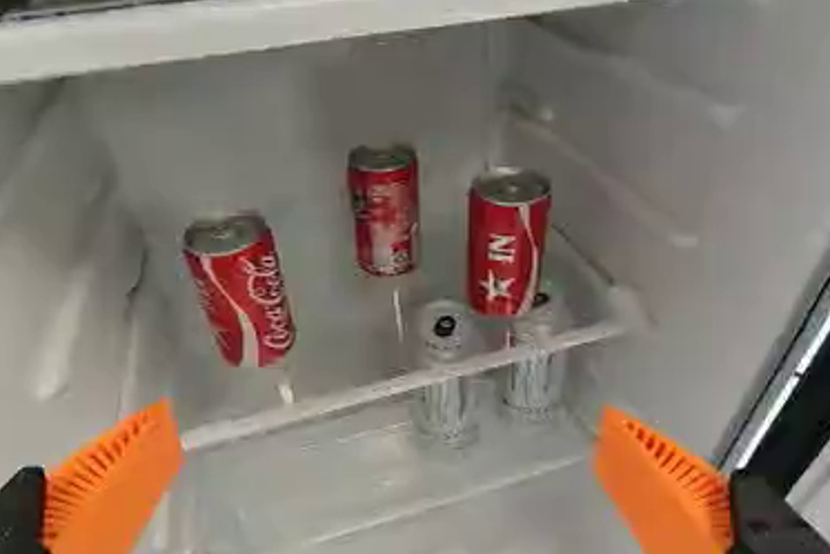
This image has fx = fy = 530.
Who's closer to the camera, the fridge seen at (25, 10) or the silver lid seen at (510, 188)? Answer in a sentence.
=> Of the fridge seen at (25, 10) and the silver lid seen at (510, 188), the one in front from the camera's view is the fridge.
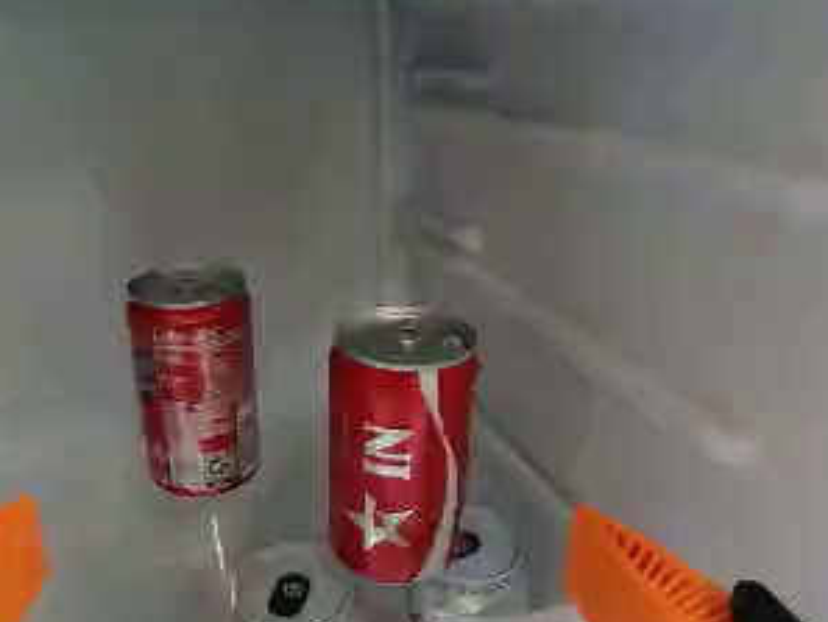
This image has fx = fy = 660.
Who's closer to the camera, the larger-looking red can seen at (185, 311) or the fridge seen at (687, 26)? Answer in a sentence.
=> Of the larger-looking red can seen at (185, 311) and the fridge seen at (687, 26), the one in front from the camera's view is the fridge.
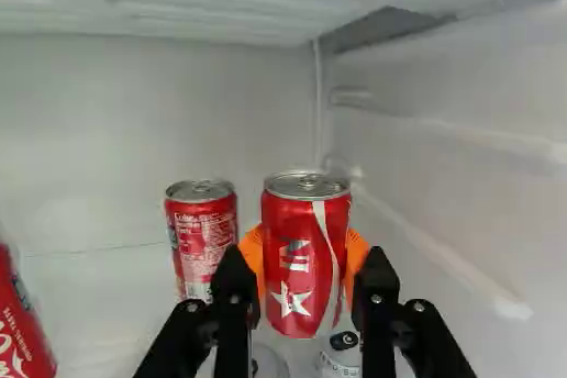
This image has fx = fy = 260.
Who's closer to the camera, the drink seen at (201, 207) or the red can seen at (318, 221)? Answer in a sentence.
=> Of the drink seen at (201, 207) and the red can seen at (318, 221), the one in front from the camera's view is the red can.
